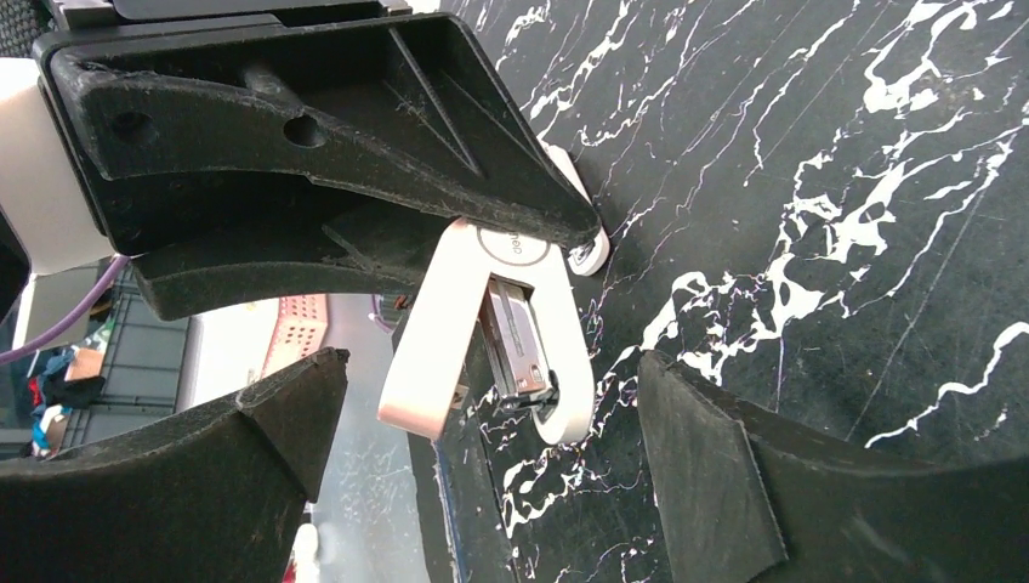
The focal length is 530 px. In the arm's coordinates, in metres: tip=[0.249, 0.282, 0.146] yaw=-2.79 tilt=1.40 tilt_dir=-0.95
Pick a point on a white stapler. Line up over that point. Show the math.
White stapler: at (498, 284)
Where the gripper would land: (759, 401)
Error right in the picture ≈ 0.016 m, ignoring height (the point only appears left of the landing spot because of the viewpoint)
Error up in the picture ≈ 0.015 m
Picture right, in the arm's axes = (cos(yaw), sin(yaw)) = (cos(-2.79), sin(-2.79)) = (-0.939, -0.344)
Picture up, in the arm's axes = (-sin(yaw), cos(yaw)) = (0.344, -0.939)
Move = error right × picture right + error up × picture up = 0.016 × (-0.939, -0.344) + 0.015 × (0.344, -0.939) = (-0.010, -0.020) m
New position = tip + move = (0.249, 0.282) + (-0.010, -0.020) = (0.239, 0.262) m
Length of the move = √((-0.010)² + (-0.020)²) = 0.022 m
Lined up to begin with (within 0.02 m)? 0.022 ≥ 0.02, so no
